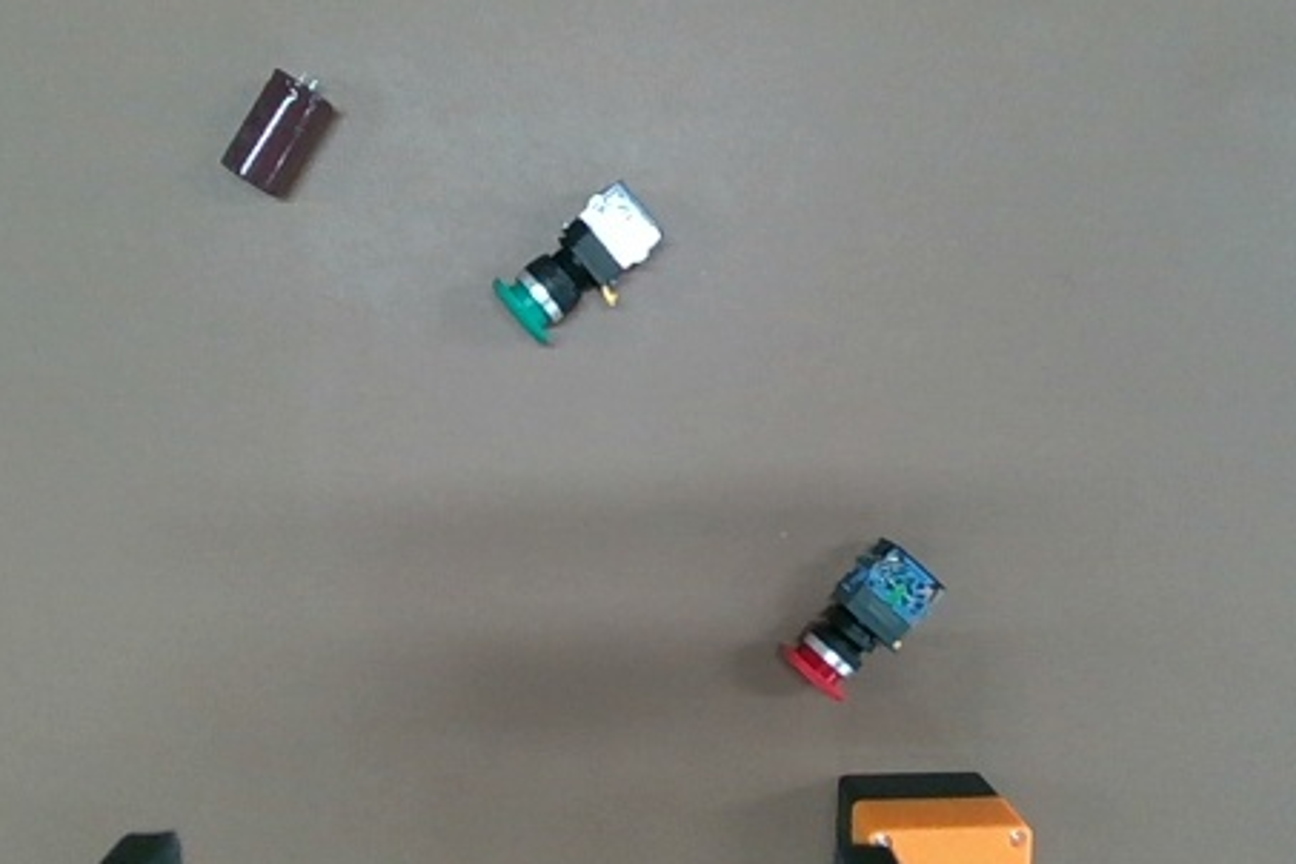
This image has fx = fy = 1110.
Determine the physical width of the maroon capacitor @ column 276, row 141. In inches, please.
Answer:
1.2
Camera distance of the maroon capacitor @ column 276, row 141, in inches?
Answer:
19.9
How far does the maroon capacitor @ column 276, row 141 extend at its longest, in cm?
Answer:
5.5
